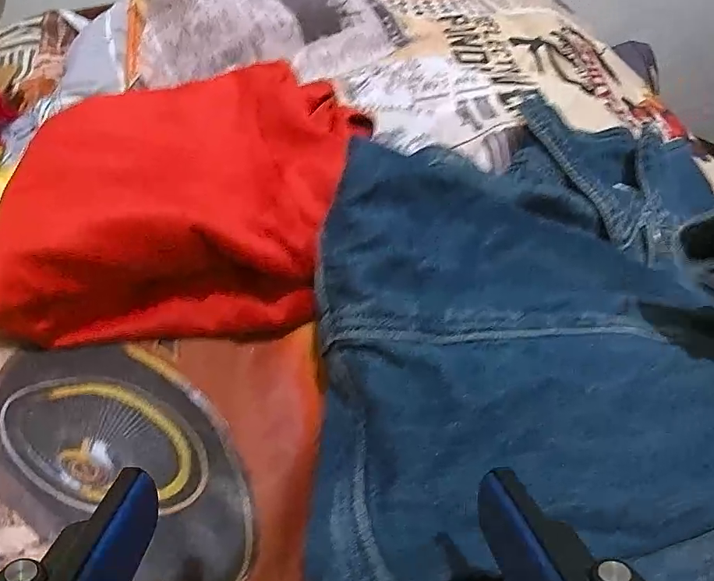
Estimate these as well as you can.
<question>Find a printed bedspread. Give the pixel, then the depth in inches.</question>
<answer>column 130, row 423, 7.6 inches</answer>
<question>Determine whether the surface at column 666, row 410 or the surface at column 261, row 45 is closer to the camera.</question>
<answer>the surface at column 666, row 410</answer>
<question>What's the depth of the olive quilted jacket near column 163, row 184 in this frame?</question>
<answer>I don't see an olive quilted jacket.</answer>
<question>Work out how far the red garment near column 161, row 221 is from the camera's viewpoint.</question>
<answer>8.2 inches</answer>
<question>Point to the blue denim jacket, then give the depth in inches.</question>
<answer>column 512, row 377, 7.2 inches</answer>
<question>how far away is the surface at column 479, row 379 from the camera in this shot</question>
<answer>7.2 inches</answer>
